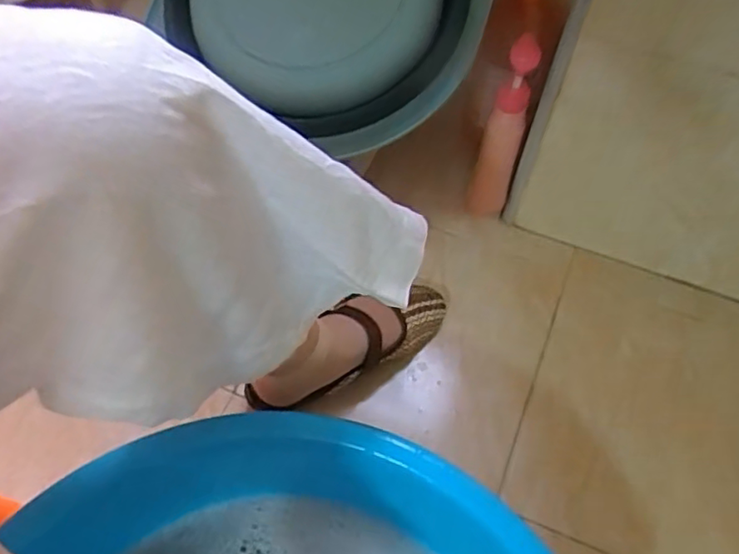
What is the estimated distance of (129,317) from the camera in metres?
0.29

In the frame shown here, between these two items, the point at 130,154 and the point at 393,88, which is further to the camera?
the point at 393,88

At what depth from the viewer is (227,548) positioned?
0.52m

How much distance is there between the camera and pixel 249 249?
33.6 cm

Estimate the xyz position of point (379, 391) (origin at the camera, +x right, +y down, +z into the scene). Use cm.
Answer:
(1.2, 12.7, 68.1)

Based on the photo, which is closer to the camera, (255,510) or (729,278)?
(255,510)

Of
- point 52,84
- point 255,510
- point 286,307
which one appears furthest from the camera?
point 255,510

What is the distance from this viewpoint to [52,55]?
22.9 centimetres

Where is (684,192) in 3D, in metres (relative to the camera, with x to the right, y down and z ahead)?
(0.340, -0.091, 0.665)

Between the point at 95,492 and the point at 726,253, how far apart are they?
2.252ft

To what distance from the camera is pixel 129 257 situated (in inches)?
10.43

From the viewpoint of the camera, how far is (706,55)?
1.719 feet

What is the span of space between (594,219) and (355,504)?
17.71 inches

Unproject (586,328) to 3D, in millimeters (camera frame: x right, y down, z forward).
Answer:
(256, 60, 726)

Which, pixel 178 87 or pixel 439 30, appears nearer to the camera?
pixel 178 87

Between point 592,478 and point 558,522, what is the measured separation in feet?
0.21

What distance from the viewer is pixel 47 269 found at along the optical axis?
0.817ft

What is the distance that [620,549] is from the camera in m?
0.59

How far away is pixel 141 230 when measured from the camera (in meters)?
0.26

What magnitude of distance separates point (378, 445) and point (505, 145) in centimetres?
41.4

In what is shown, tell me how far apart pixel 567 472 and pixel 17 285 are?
1.833 feet

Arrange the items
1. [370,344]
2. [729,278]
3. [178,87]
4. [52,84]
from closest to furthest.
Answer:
[52,84]
[178,87]
[370,344]
[729,278]

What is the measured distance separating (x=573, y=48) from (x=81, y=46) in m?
0.50
